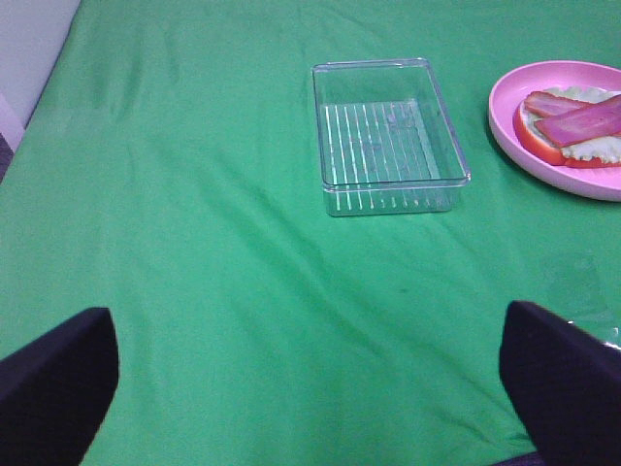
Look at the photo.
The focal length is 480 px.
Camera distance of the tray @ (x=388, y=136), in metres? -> 0.533 meters
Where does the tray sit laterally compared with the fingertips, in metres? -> Right 0.095 meters
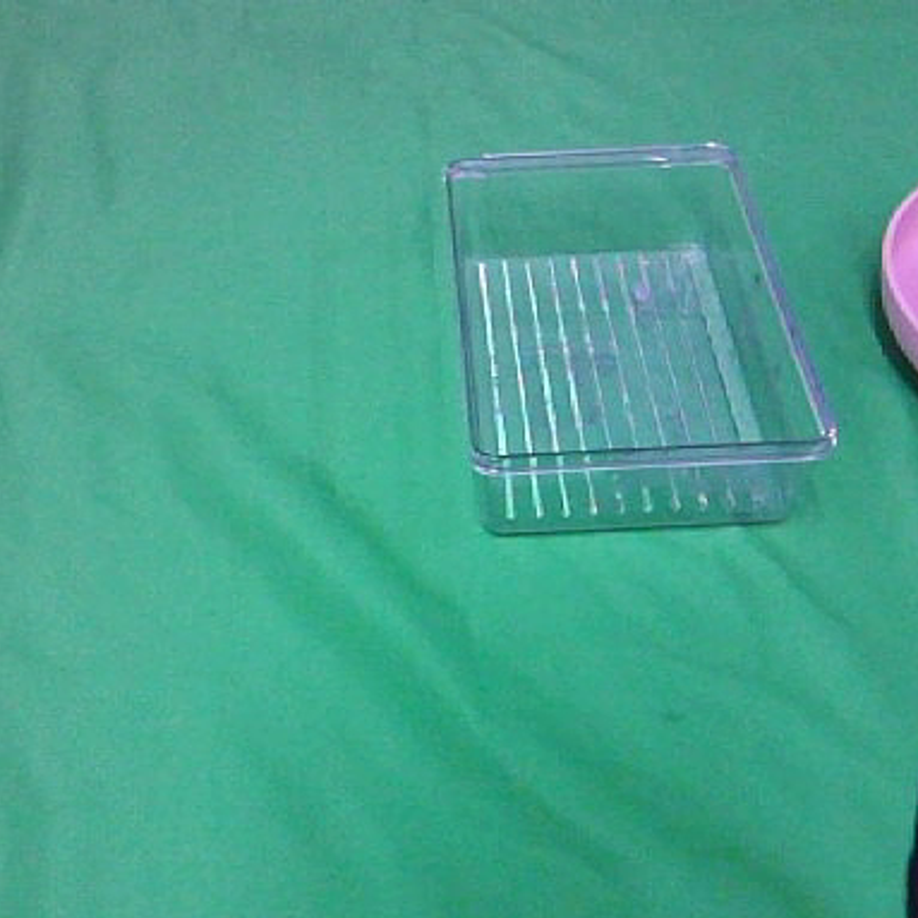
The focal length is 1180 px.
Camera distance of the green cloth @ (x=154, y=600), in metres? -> 0.443 meters
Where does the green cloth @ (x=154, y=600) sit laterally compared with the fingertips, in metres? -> Left 0.101 meters
